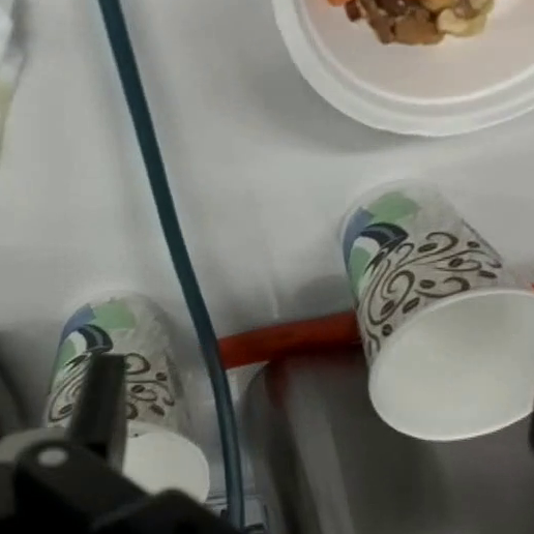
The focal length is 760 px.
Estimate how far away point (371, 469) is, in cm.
38.4
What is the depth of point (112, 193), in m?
0.39
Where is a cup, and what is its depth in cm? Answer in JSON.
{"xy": [463, 330], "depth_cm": 32.5}
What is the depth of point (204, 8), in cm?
33.3
